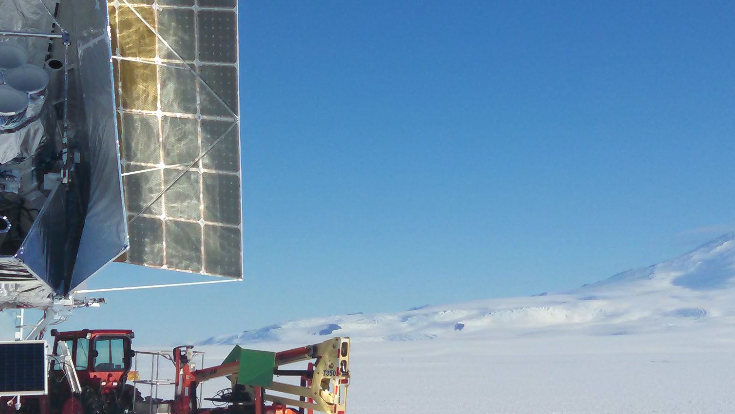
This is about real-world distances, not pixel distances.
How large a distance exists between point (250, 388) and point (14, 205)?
316 inches

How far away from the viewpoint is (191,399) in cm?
2131

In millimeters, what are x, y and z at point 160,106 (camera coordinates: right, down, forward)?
(-2310, -1121, 13592)

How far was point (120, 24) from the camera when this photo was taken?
1341 cm

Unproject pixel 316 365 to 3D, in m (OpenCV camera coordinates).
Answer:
(-0.83, 2.59, 20.23)

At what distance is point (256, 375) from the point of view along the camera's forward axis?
20.6 meters

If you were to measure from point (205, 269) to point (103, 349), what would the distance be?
368 inches

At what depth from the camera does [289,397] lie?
67.6 ft

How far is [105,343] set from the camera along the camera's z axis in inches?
894

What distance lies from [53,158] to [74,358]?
10212mm

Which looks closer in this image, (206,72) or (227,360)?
(206,72)

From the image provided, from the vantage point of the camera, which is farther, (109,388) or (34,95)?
(109,388)

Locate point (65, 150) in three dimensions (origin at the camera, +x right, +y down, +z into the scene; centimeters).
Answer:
(-325, -61, 1311)

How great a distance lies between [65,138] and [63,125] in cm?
15

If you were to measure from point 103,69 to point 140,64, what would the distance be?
102 cm

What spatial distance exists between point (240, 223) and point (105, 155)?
2.01 m

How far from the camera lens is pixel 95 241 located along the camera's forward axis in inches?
496

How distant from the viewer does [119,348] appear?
2267 centimetres

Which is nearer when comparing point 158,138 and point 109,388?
point 158,138

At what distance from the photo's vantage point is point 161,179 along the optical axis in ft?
45.1

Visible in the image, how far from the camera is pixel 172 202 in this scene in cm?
1384
